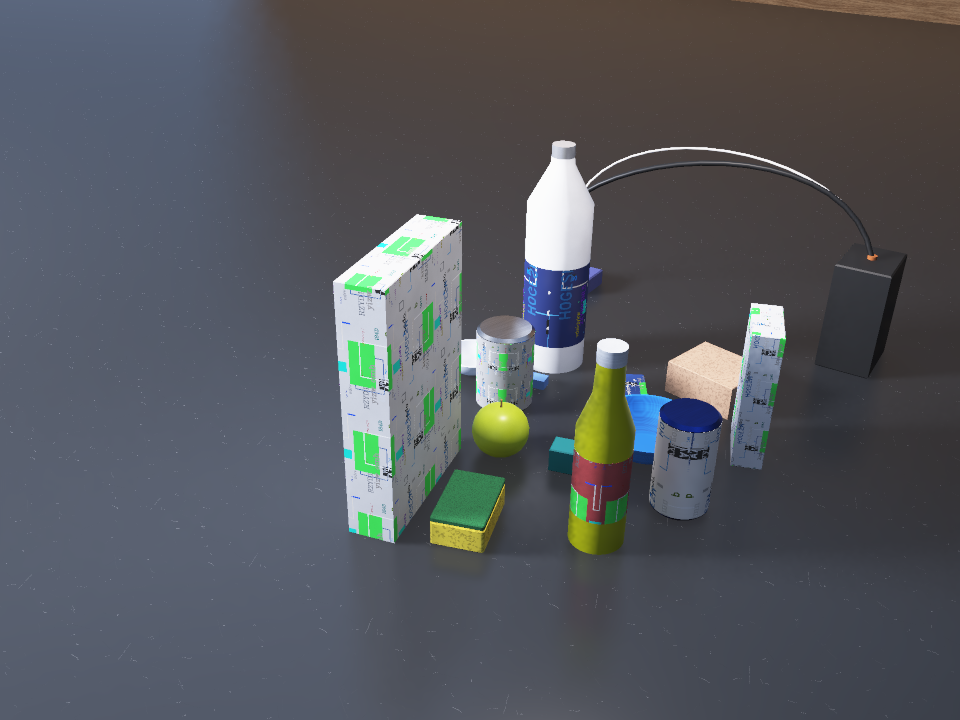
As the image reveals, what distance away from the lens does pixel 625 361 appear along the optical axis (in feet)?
3.01

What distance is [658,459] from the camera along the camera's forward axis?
1.04 meters

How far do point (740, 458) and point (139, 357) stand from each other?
0.83 meters

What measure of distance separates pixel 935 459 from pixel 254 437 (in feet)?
2.72

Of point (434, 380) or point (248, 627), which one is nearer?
point (248, 627)

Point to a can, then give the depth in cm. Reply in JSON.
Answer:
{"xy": [684, 458], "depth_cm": 101.5}

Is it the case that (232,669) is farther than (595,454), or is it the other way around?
(595,454)

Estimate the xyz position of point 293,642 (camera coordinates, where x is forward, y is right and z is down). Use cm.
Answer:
(89.2, -17.2, 26.1)

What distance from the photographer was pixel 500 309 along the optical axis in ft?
4.97

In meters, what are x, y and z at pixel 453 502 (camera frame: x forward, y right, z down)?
(1.022, -0.028, 0.151)

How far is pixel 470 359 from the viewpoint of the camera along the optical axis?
1364 mm

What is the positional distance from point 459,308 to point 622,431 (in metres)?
0.25

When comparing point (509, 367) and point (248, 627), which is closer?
point (248, 627)

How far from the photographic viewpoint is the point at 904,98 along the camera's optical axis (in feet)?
9.07

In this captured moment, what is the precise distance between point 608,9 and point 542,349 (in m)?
3.14

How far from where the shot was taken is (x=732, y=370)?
1.26 m

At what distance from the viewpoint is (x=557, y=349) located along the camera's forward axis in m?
1.32

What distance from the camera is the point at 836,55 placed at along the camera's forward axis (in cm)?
328.9
